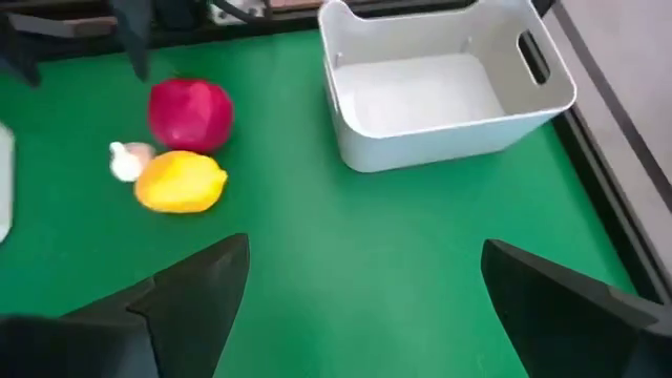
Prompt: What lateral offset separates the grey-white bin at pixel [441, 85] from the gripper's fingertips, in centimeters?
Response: right by 10.2 cm

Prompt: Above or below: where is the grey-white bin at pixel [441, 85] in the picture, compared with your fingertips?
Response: above

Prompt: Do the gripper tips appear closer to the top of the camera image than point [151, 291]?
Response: yes

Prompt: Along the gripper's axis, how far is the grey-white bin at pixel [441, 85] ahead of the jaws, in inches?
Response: 11.3 in

